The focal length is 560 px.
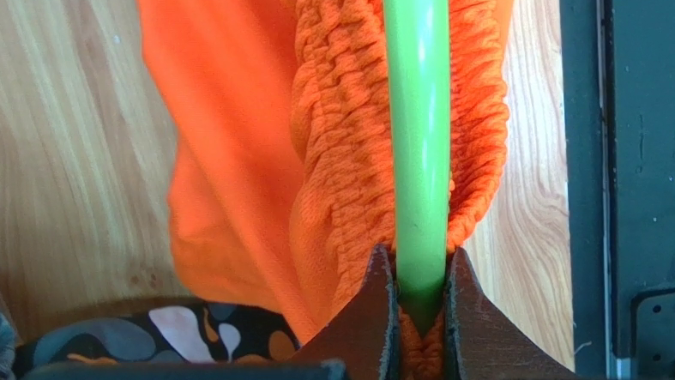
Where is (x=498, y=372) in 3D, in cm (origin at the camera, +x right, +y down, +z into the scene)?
(2.1, 2.4, 7.0)

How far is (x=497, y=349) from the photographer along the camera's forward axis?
0.260 feet

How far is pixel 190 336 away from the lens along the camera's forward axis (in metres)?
0.312

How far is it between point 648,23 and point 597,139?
0.076 metres

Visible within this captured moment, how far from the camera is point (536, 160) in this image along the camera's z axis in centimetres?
33.9

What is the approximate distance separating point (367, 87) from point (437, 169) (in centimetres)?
5.4

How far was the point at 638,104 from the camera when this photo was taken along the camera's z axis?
32.3cm

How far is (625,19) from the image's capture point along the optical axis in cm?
30.9

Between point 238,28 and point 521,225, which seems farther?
point 521,225

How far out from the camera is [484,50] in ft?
0.476

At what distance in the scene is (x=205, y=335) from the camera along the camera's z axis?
318mm

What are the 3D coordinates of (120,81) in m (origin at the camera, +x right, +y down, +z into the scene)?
(-0.119, -0.061, 0.335)

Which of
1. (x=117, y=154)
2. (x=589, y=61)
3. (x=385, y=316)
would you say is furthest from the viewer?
(x=117, y=154)

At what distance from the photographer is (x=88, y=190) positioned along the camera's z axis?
1.167 feet

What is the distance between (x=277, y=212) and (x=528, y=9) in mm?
184

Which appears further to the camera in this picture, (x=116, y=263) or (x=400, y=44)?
(x=116, y=263)

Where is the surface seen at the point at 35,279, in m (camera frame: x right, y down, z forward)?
(-0.183, 0.055, 0.375)

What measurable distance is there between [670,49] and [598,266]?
0.150 meters

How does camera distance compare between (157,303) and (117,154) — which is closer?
(117,154)

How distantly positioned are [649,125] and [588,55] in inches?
2.41

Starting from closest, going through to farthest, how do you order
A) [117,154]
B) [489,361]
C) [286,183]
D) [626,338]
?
[489,361] → [286,183] → [117,154] → [626,338]

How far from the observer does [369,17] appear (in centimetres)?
14.8

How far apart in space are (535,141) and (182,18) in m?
0.212
